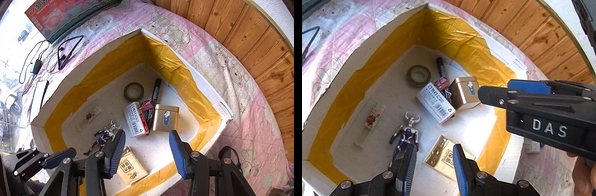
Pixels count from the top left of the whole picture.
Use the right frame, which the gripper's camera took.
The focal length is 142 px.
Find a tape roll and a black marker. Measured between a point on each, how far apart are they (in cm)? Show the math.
Tape roll: at (419, 75), depth ~ 27.1 cm
Black marker: at (441, 67), depth ~ 28.6 cm
Offset across the image ~ 4.9 cm
Depth offset = 28.6 - 27.1 = 1.5 cm
Distance = sqrt(offset across the image**2 + depth offset**2) = sqrt(4.9**2 + 1.5**2) = 5.1 cm
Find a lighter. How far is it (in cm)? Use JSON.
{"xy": [372, 120], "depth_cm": 21.6}
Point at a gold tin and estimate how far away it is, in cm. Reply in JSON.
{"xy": [463, 93], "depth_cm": 23.9}
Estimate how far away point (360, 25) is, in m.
0.283
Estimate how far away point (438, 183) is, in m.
0.223
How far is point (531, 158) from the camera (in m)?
0.298
